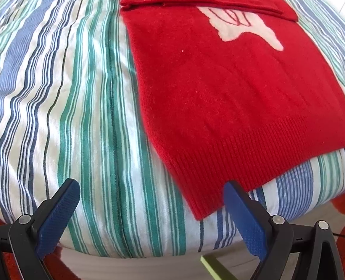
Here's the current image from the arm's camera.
The striped bedspread @ (34, 82) is how far from the small red knit sweater @ (227, 82)?
21.7 cm
Work out whether the spot at (153, 135) or the small red knit sweater @ (227, 82) is the more distant one.
the small red knit sweater @ (227, 82)
Given the striped bedspread @ (34, 82) and the spot at (228, 190), return the one farther from the camera.
the striped bedspread @ (34, 82)
How far does the spot at (43, 127) sit from the spot at (280, 69)?
27.8 cm
Who's closer to the camera, the spot at (43, 127) or the spot at (88, 56)?
the spot at (43, 127)
